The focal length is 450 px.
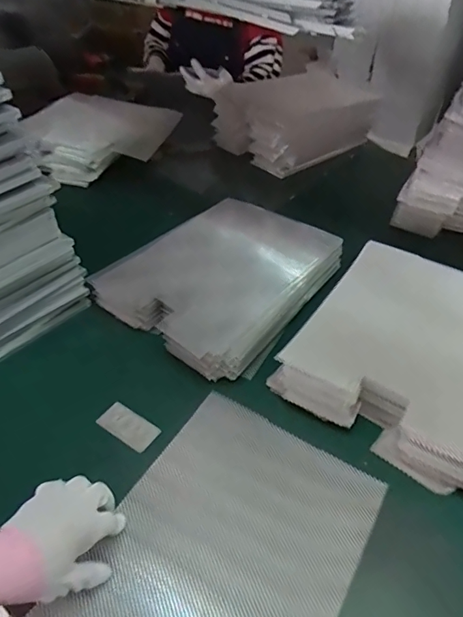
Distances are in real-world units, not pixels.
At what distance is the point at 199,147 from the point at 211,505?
95.8 cm

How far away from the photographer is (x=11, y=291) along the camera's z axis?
62.9 cm

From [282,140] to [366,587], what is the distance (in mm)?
881

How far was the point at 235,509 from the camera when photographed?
51.0cm

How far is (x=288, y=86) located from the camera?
1327mm

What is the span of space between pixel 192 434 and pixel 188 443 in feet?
0.042

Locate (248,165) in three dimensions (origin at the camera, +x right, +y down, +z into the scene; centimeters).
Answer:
(5.1, -42.3, 134.7)

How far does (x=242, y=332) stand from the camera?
0.632 m

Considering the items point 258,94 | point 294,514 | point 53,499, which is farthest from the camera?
point 258,94

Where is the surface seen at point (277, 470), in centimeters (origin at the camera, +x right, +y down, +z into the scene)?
(5.5, 19.3, 54.0)

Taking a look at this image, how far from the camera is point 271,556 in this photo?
1.555ft

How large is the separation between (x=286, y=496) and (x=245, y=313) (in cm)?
25.5

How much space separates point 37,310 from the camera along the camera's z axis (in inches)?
26.39

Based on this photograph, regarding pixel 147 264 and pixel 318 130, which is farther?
pixel 318 130

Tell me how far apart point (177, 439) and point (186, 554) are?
134 mm

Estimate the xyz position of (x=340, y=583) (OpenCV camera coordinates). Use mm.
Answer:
(108, 273, 450)

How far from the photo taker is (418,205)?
0.900m

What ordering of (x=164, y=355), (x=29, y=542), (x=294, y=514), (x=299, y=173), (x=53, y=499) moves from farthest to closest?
1. (x=299, y=173)
2. (x=164, y=355)
3. (x=294, y=514)
4. (x=53, y=499)
5. (x=29, y=542)

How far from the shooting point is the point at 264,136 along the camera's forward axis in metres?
1.130

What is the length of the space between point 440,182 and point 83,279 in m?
0.677

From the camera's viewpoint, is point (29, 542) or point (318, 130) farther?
point (318, 130)

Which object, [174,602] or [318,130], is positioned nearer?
[174,602]

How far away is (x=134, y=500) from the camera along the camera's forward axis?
1.681 feet
